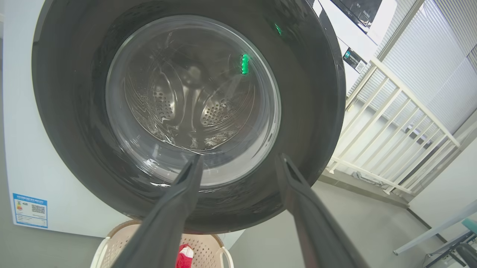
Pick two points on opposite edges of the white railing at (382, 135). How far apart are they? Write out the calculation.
Actual size ≈ 81.7 cm
Edge pixels: (346, 172), (418, 100)
Size in the image = sqrt((418 - 346)^2 + (172 - 100)^2) = 102 px
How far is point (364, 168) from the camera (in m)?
1.72
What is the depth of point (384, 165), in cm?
174.2
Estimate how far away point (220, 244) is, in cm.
53.9
